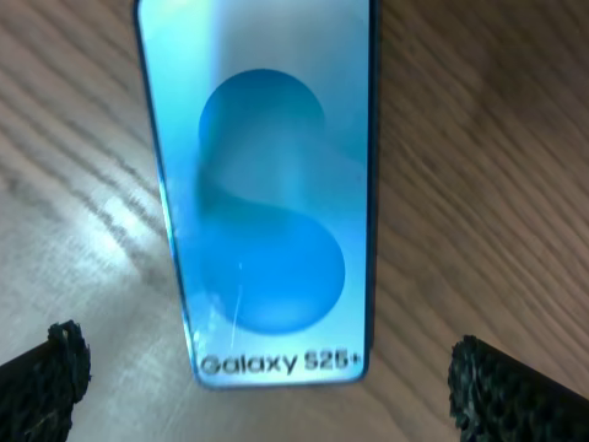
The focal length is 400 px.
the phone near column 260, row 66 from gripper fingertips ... 0.09 metres
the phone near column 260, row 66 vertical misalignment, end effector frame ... up 0.06 metres
